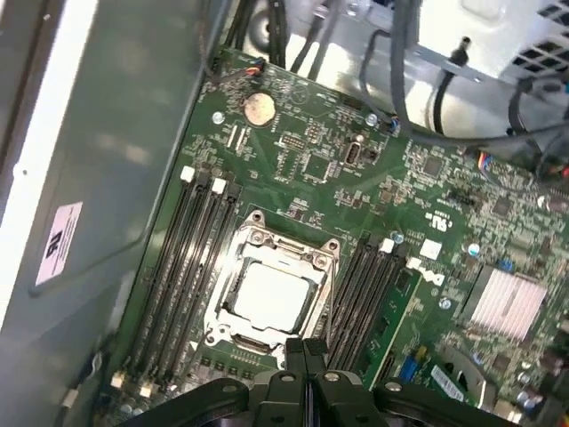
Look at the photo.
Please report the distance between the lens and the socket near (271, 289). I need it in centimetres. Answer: 24.1 cm
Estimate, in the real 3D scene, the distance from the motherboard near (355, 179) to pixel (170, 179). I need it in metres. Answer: 0.126 m
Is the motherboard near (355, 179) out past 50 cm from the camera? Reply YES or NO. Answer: NO
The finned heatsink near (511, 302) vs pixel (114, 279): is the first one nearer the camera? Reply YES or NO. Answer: NO
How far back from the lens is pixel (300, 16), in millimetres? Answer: 241 mm
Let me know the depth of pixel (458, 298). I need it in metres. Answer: 0.256 m
